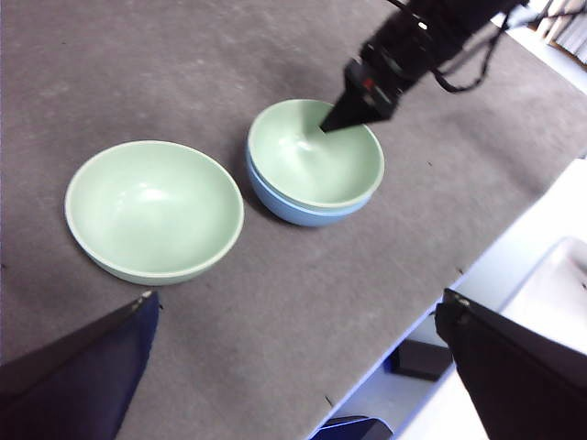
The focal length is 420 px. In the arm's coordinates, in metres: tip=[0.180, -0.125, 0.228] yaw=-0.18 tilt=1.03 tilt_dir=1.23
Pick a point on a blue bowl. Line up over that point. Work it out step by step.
Blue bowl: at (275, 197)
Spot straight below the gripper: (221, 439)
Gap right in the picture ≈ 0.023 m
Gap up in the picture ≈ 0.195 m
Picture right, in the arm's axes = (cos(yaw), sin(yaw)) = (cos(-0.18), sin(-0.18)) = (0.984, -0.179)
Picture up, in the arm's axes = (-sin(yaw), cos(yaw)) = (0.179, 0.984)
Move = gap right × picture right + gap up × picture up = 0.023 × (0.984, -0.179) + 0.195 × (0.179, 0.984) = (0.058, 0.188) m
Target = tip + move = (0.180, -0.125) + (0.058, 0.188) = (0.238, 0.063) m
Distance to move = √(0.058² + 0.188²) = 0.197 m
Lined up before the move (within 0.02 m)? 0.197 ≥ 0.02, so no
